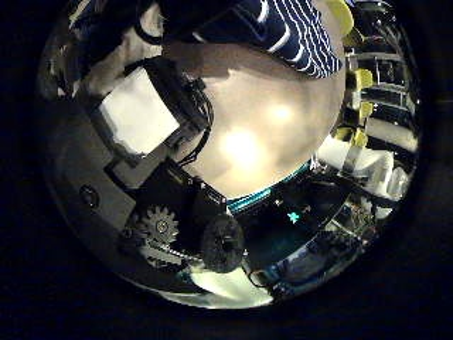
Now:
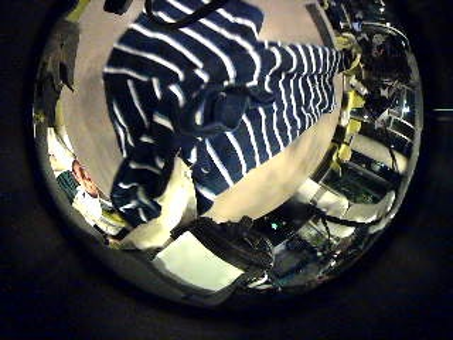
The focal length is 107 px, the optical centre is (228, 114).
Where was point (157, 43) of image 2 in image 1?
out of view
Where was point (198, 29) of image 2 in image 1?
out of view
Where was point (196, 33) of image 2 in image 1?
out of view
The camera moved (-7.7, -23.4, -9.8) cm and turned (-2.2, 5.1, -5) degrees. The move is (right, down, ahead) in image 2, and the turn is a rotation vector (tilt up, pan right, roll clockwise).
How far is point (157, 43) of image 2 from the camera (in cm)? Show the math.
In image 1: out of view, so can't triangulate
Estimated depth ≈ 9.3 cm
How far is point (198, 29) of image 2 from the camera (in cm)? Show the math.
In image 1: out of view, so can't triangulate
Estimated depth ≈ 10.5 cm
